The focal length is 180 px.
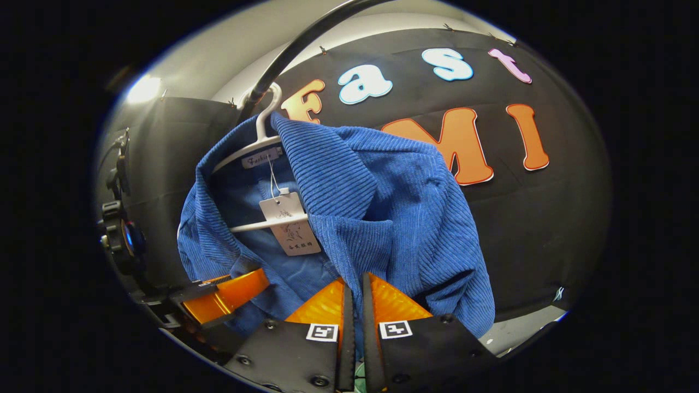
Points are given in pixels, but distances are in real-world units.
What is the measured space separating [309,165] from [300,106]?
0.781 metres

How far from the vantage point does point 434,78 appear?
467 mm

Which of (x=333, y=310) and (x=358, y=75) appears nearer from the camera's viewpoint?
(x=333, y=310)

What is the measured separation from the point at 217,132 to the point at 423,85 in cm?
103.8

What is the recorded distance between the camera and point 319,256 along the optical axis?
199 millimetres

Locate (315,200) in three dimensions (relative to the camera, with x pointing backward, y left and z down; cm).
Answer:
(-13.0, 2.6, 0.0)

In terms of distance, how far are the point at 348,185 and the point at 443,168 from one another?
0.273 feet

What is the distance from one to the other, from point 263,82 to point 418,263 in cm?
26.0

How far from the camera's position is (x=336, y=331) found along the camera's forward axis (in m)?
0.058

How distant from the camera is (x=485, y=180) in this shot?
0.495 meters

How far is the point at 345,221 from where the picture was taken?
13.1 centimetres

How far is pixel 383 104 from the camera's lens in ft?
1.865

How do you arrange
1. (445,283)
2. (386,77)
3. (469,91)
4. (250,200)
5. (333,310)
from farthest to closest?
(386,77) → (469,91) → (250,200) → (445,283) → (333,310)

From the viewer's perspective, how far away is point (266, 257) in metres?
0.197

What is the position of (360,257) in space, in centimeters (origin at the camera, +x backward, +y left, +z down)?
(-13.8, -0.8, 5.3)

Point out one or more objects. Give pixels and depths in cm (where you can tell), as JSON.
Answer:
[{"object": "paper tag", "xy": [287, 221], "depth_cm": 17.9}, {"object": "hanger", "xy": [262, 144]}, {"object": "jacket", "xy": [382, 208], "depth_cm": 16.2}]

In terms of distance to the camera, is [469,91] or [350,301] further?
[469,91]

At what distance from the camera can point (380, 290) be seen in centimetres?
10.7
